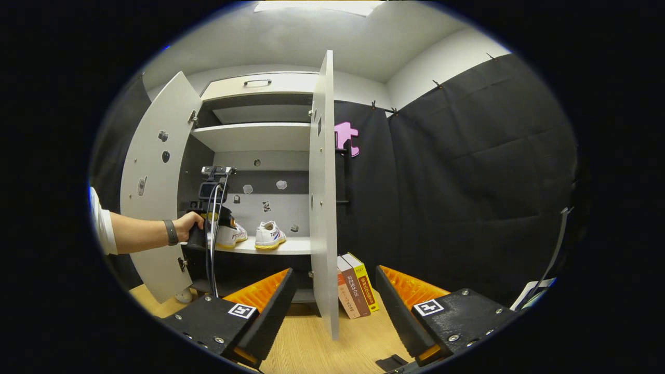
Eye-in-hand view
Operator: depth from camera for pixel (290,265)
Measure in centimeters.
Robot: 69.8 cm or so.
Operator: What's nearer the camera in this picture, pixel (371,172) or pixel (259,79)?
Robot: Pixel (259,79) is nearer.
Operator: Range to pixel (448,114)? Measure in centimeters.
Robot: Pixel (448,114) sits about 72.5 cm away.
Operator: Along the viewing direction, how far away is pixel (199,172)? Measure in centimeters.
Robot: It's 55.1 cm away.
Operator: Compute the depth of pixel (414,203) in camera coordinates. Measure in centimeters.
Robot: It's about 100.4 cm away.
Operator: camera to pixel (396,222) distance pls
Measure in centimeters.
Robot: Maybe 102.1 cm.
